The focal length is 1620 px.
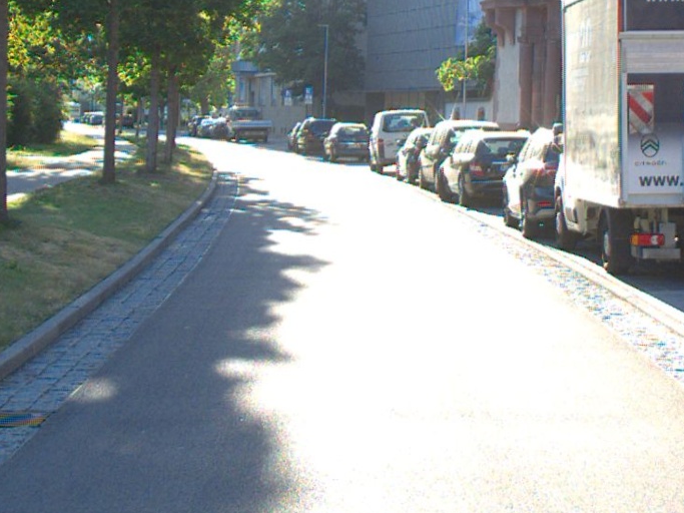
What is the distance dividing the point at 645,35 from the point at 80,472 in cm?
1015

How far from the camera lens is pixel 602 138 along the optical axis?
1757 centimetres

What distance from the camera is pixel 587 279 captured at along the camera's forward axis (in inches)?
682

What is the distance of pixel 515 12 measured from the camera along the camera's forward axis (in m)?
54.1

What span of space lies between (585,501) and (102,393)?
3.81 m

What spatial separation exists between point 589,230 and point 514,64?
1372 inches

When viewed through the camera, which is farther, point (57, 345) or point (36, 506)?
point (57, 345)

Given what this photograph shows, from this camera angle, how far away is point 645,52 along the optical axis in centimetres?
1623

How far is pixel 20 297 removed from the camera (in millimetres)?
13320

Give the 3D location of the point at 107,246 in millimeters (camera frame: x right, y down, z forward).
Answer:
(-2571, -109, 17833)

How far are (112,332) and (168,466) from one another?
16.1 feet

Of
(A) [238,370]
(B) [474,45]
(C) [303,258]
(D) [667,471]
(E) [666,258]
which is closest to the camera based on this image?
(D) [667,471]

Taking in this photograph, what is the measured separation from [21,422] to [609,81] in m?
9.47

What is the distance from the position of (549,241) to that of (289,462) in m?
14.9

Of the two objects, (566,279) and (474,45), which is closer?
(566,279)

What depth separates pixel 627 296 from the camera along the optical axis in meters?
15.8

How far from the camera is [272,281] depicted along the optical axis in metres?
16.0

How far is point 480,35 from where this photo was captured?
69.2m

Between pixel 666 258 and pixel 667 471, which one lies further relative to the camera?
pixel 666 258

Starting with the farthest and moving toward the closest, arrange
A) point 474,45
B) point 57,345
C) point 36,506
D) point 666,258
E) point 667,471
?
point 474,45 → point 666,258 → point 57,345 → point 667,471 → point 36,506

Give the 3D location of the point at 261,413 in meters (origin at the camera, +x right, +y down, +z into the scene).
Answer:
(-0.44, 0.82, 9.07)

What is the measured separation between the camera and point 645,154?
1628 centimetres

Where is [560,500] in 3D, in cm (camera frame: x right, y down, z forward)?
(94, 99, 704)
